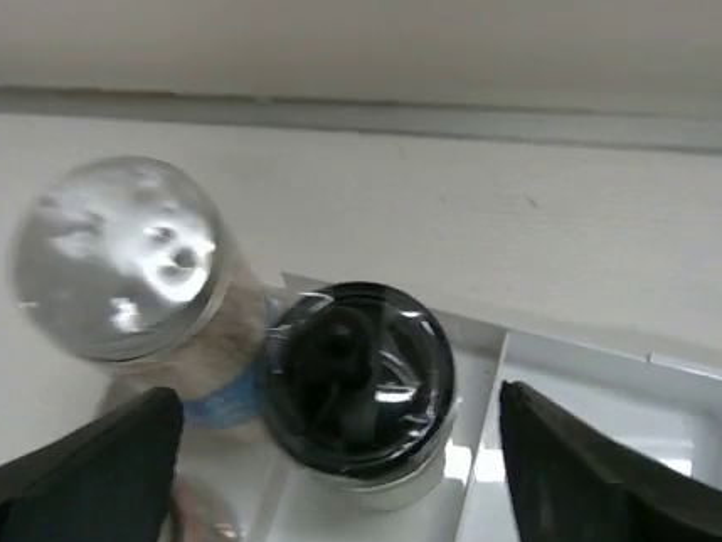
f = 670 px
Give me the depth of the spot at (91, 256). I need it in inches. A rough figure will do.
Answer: Approximately 7 in.
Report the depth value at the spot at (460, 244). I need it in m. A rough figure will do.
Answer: Around 0.34 m.
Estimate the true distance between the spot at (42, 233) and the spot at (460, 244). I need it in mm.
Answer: approx 208 mm
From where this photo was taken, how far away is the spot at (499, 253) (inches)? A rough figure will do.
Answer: Estimated at 13 in.
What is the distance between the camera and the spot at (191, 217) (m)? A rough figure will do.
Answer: That's 0.18 m.
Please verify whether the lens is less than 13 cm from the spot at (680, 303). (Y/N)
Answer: N
